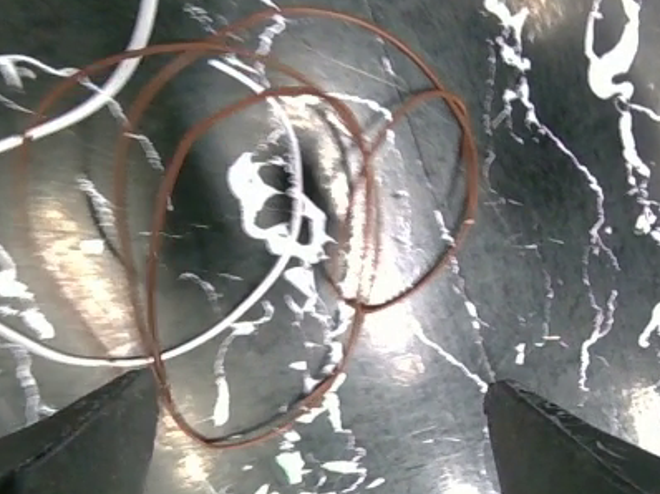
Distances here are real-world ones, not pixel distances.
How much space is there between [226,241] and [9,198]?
0.070m

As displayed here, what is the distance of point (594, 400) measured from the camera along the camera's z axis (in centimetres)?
26.3

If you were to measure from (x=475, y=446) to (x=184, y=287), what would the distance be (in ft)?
0.439

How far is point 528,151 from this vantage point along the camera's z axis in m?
0.234

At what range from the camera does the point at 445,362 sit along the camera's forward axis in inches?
9.74

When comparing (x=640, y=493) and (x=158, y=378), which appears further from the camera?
(x=158, y=378)

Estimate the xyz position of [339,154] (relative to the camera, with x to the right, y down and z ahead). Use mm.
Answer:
(3, -31, 223)

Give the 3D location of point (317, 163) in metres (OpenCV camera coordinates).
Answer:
(-0.004, -0.028, 0.222)

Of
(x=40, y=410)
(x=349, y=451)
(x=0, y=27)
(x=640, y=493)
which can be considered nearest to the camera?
(x=640, y=493)

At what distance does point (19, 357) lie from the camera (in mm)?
219

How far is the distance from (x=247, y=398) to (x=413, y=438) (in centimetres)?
6.9

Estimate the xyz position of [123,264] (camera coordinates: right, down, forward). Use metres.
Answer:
(-0.069, 0.006, 0.218)

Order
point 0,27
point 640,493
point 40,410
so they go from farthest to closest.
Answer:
point 40,410 → point 0,27 → point 640,493

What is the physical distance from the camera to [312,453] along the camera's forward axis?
24.6 centimetres

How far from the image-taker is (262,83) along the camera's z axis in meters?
0.214

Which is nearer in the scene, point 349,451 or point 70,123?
point 70,123

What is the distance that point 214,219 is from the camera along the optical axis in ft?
0.723

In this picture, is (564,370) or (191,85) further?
(564,370)

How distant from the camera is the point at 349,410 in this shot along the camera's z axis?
0.803ft

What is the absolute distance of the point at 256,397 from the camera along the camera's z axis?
0.777ft

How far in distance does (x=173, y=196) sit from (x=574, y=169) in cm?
14.3

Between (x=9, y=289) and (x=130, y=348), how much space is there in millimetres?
44
